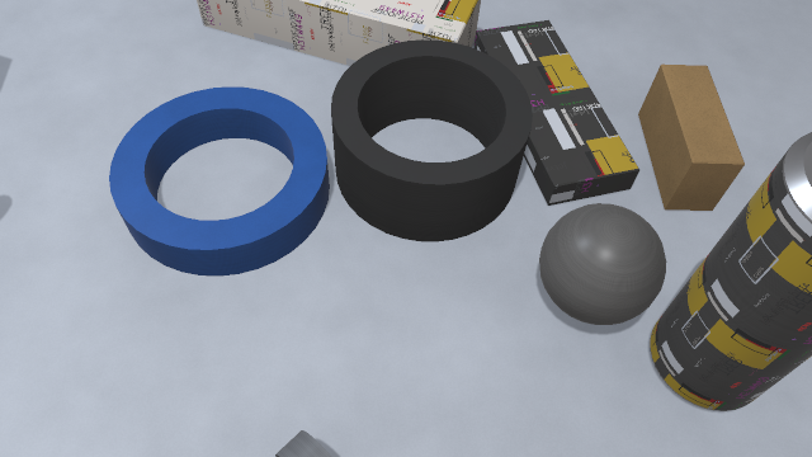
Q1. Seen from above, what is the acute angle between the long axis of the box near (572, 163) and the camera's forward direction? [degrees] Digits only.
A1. 18

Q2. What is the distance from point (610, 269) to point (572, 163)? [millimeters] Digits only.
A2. 93

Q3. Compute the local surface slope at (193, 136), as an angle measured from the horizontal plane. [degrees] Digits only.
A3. 90

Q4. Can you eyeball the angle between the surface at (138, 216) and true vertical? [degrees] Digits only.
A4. 90

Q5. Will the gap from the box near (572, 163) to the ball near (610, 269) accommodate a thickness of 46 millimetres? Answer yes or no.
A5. No.

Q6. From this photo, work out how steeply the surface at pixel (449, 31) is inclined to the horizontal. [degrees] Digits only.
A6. 1

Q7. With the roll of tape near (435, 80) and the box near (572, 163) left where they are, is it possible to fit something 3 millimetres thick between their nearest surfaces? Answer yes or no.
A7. Yes.

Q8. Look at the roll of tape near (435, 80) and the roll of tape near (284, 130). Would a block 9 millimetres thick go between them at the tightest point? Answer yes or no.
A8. No.

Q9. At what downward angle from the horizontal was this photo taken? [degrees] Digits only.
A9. 55

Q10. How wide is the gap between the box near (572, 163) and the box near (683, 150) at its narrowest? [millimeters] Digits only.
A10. 16

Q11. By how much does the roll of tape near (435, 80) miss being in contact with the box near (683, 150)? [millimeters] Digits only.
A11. 80

